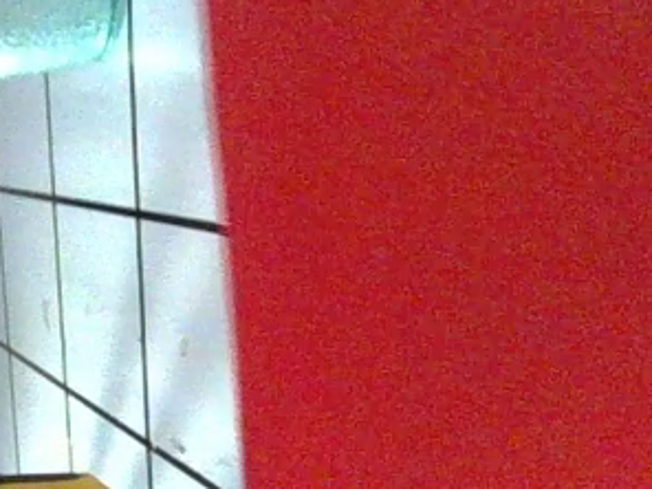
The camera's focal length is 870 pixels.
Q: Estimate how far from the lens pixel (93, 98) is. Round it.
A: 38 cm
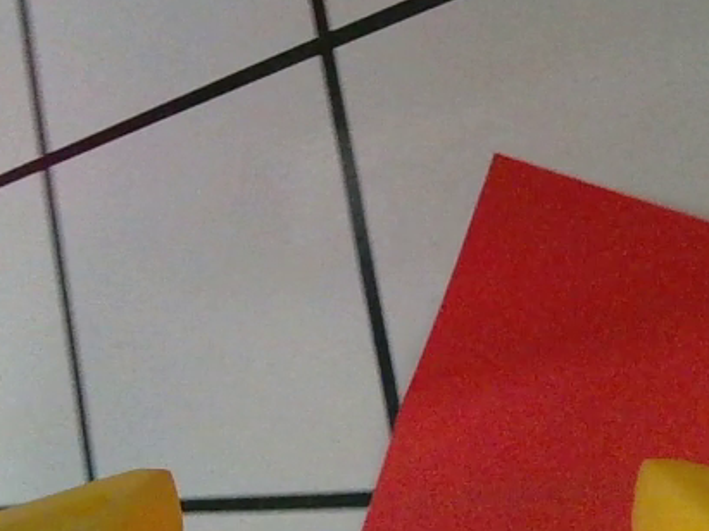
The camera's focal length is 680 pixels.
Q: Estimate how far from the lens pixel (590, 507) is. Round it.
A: 12 cm
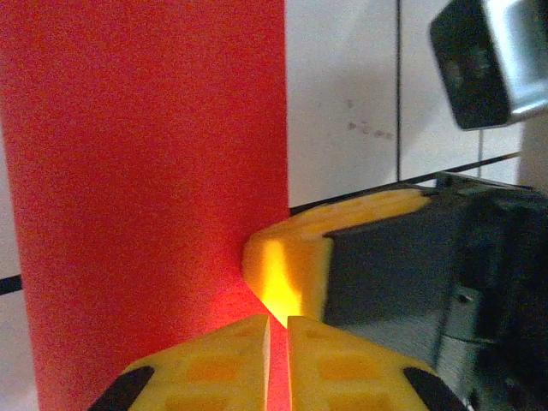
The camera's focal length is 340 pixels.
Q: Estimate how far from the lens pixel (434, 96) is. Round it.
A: 19 cm
